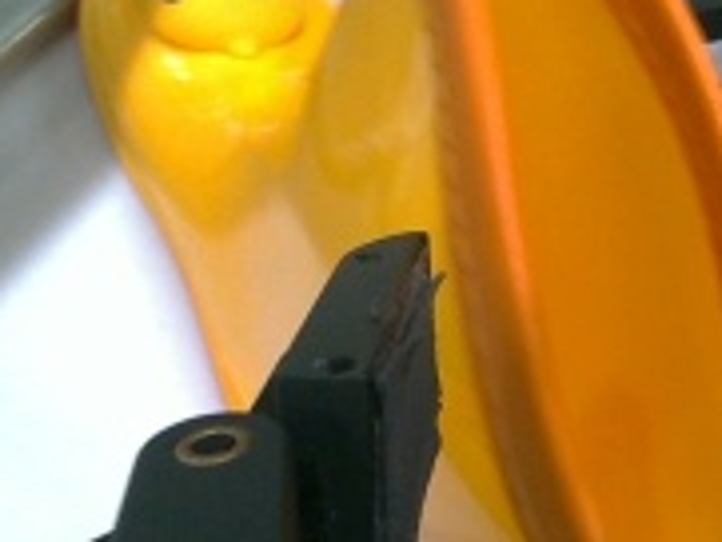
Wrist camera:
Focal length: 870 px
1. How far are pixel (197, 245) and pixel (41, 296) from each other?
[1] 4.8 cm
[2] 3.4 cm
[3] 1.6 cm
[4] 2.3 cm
[1] 4.8 cm
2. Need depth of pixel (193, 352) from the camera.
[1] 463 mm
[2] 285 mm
[2] 285 mm
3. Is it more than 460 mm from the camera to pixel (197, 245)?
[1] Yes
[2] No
[2] No
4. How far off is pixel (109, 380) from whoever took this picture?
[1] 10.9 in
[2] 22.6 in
[1] 10.9 in
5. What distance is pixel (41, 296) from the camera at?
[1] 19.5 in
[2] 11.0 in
[2] 11.0 in
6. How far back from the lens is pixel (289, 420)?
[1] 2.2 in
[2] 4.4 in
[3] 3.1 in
[3] 3.1 in
